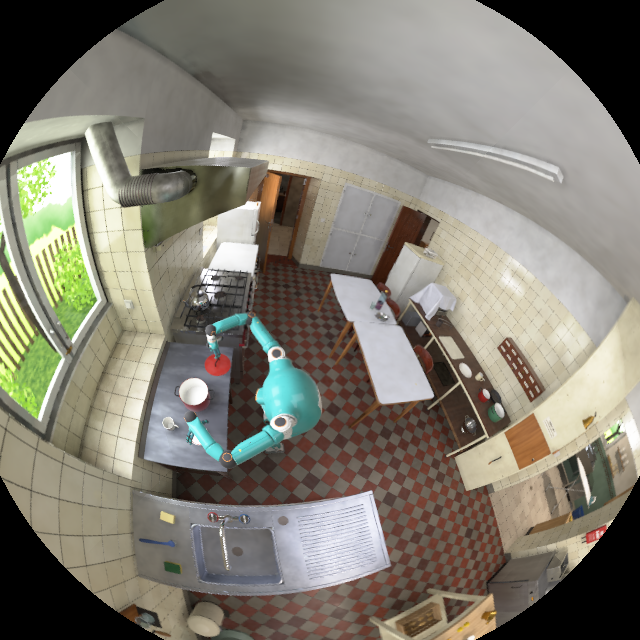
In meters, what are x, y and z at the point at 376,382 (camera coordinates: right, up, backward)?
(0.516, -0.570, -1.854)

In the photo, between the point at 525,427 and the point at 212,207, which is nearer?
the point at 212,207

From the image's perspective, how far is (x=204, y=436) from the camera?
0.81m

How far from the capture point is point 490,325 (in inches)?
91.91

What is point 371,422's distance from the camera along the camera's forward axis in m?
2.33

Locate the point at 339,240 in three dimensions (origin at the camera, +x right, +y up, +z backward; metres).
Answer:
(0.407, 1.659, -4.253)

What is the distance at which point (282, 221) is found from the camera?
6.35 meters

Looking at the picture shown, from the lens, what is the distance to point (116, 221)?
77.6cm

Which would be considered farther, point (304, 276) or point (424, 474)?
point (304, 276)

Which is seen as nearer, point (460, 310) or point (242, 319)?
point (242, 319)

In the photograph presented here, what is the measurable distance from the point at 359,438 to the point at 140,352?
91.67 inches

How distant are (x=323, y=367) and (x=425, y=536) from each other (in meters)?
2.56

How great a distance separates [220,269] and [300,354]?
152.5cm

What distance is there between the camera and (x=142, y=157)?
0.62 meters

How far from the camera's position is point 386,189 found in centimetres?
359.8

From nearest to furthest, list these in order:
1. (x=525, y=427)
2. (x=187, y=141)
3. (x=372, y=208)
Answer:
(x=187, y=141), (x=525, y=427), (x=372, y=208)

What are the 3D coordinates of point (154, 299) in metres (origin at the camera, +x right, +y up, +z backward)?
(-1.193, 0.148, -1.220)

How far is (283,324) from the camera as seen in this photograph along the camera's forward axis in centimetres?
318.4

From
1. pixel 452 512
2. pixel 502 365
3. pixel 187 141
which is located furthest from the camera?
pixel 502 365

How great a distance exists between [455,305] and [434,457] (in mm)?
2319

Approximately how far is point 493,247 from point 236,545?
413.5cm

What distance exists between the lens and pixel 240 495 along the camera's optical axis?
1.39 metres

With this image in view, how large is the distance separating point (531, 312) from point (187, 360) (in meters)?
3.68
